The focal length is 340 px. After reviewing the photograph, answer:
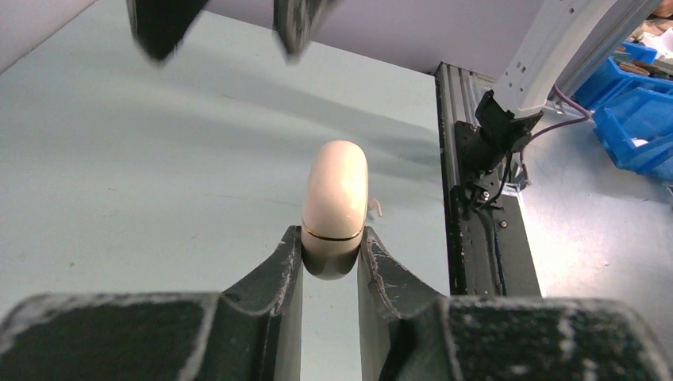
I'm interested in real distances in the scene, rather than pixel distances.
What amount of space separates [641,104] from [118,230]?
1.00 metres

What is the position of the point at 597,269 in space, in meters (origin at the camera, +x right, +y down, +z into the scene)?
(0.413, 0.126, 0.541)

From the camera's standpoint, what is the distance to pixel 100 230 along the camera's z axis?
404mm

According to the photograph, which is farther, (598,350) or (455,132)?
(455,132)

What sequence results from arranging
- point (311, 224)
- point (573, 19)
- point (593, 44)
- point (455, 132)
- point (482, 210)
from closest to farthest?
point (311, 224), point (573, 19), point (482, 210), point (455, 132), point (593, 44)

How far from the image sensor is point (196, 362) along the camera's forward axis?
0.03 m

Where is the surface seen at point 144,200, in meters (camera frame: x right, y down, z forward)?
(-0.252, 0.012, 0.439)

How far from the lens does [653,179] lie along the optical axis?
728 mm

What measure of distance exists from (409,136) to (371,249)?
54.8 centimetres

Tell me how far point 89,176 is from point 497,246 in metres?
0.58

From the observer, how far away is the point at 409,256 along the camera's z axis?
1.573 feet

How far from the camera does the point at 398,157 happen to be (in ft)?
1.95

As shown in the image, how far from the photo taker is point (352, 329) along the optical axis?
1.324ft

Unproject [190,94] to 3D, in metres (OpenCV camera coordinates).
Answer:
(-0.248, -0.161, 0.567)

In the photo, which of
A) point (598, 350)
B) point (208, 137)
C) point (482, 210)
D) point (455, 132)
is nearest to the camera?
point (598, 350)

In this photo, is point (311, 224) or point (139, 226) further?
point (139, 226)

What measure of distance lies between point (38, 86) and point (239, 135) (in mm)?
302

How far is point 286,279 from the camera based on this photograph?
0.09m

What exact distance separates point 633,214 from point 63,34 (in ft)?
3.56

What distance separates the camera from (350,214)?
0.11 metres

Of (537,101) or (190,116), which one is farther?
(190,116)

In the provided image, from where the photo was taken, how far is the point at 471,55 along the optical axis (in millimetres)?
789

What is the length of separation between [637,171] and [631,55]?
340 millimetres
